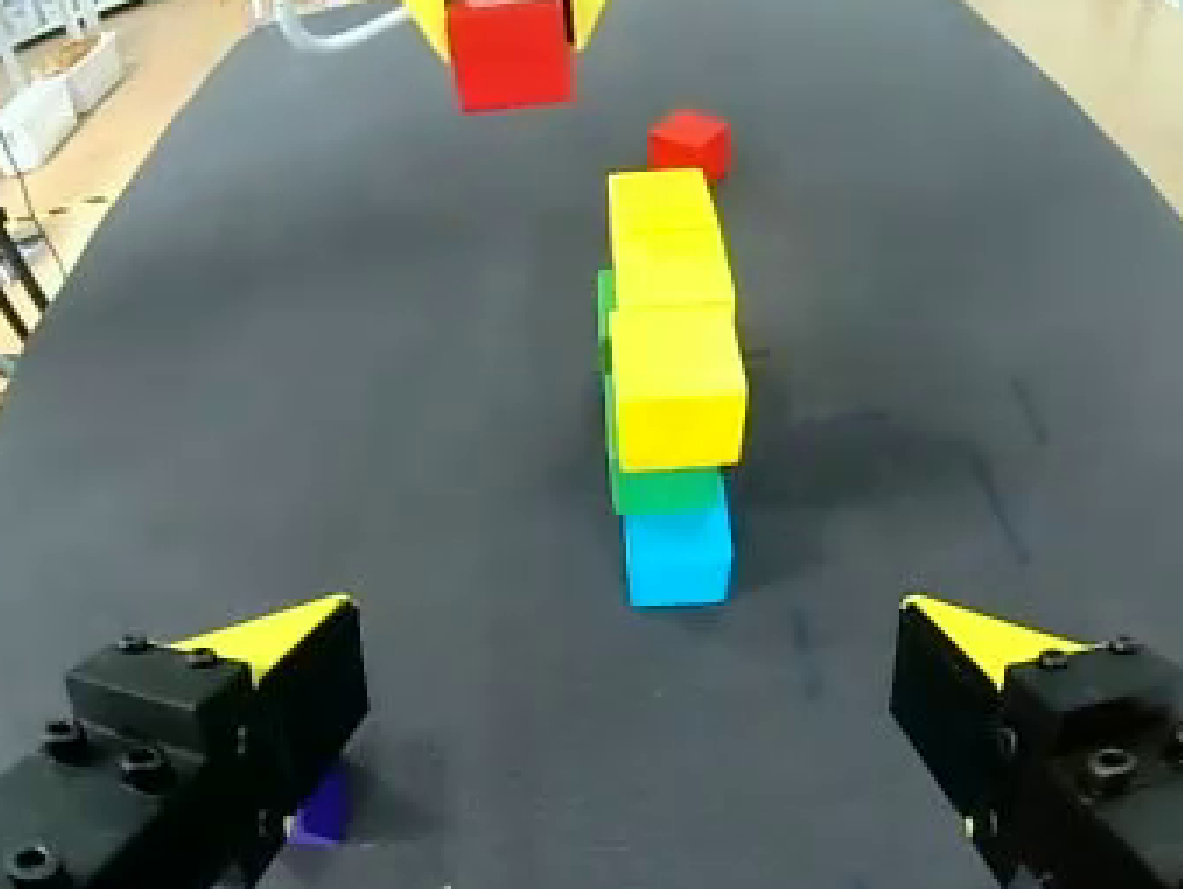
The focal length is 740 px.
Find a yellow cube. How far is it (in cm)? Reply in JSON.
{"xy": [677, 358], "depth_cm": 17.5}
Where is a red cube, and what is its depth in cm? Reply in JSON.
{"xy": [505, 26], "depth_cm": 18.0}
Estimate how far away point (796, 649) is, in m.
0.208
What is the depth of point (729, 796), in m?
0.177
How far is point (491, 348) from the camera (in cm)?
29.8
